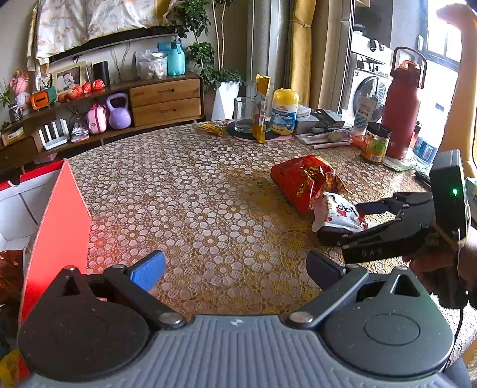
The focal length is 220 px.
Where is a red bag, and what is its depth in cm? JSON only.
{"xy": [300, 178], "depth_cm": 30.5}
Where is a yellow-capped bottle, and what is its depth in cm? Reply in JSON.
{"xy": [285, 98], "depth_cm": 45.8}
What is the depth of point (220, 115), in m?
1.586
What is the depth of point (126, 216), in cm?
29.4
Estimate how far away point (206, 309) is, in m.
0.198
